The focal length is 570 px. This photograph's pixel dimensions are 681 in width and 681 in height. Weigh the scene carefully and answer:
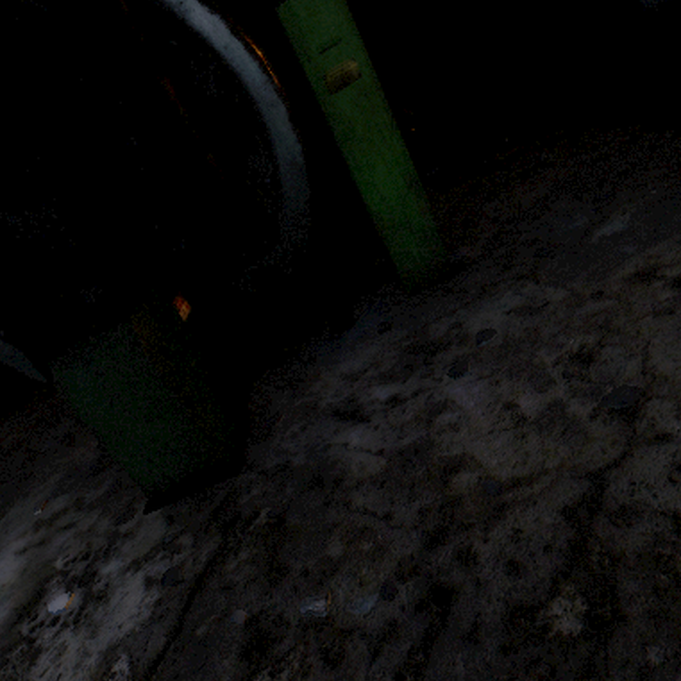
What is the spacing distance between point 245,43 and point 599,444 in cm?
363

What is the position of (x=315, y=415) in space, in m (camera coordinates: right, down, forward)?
(-0.19, 0.58, 4.25)

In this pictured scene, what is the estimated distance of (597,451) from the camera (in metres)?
2.74

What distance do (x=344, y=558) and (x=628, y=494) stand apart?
135 cm

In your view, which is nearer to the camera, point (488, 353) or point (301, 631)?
point (301, 631)

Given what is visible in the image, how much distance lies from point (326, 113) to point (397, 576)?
137 inches

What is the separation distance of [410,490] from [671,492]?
3.99ft

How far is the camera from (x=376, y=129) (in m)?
4.66

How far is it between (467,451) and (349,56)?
3044 millimetres

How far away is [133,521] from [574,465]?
10.3ft

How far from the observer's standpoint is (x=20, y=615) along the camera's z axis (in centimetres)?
377

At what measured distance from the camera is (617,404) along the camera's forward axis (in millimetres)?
2916

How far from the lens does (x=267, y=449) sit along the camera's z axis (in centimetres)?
415

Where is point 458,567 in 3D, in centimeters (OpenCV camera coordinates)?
(53, 103, 251)

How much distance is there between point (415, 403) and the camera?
3783 millimetres

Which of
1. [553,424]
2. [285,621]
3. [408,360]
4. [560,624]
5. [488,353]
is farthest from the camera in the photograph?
[408,360]

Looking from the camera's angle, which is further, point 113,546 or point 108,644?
point 113,546

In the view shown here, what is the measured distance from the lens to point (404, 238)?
5.03 m

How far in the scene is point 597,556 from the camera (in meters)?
2.27

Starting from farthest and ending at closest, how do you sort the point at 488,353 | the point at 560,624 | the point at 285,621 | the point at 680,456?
the point at 488,353, the point at 285,621, the point at 680,456, the point at 560,624

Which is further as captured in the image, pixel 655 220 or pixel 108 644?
pixel 655 220

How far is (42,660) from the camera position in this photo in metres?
3.24

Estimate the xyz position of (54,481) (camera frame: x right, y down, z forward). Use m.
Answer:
(-2.92, 1.45, 5.55)
